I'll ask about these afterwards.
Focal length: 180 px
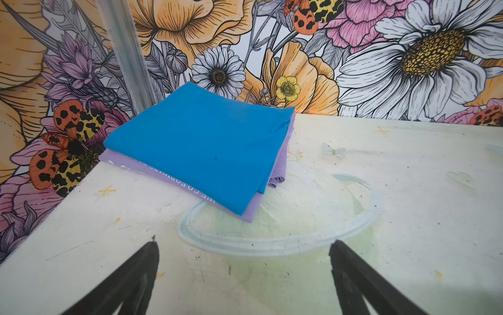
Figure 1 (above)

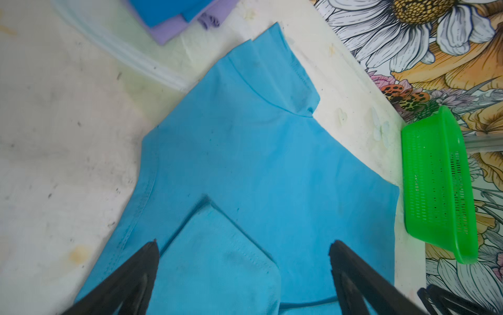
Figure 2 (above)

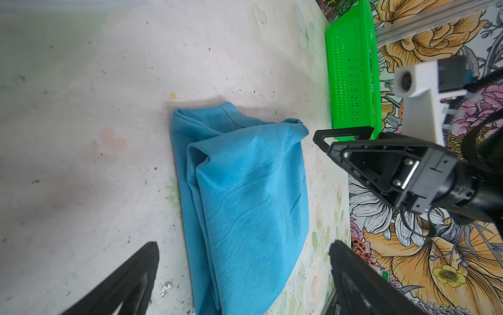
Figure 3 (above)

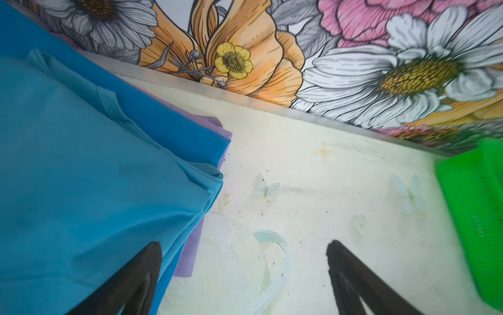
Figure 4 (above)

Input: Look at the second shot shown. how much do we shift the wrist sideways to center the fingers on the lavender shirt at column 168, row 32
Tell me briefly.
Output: Estimate: 76 mm to the left.
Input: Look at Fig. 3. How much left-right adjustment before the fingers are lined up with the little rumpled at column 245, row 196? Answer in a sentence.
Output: It comes to 2 mm to the right.
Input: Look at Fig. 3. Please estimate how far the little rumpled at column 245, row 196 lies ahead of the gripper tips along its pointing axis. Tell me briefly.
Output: Roughly 69 mm ahead of the tips.
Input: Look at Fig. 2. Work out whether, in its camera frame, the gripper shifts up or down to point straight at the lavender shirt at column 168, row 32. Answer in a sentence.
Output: That's a move up.
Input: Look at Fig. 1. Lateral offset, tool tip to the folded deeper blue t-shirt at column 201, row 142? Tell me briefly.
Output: Roughly 61 mm to the left.
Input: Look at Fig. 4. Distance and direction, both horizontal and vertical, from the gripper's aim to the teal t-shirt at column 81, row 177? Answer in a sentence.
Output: I'd say 119 mm to the left and 13 mm up.
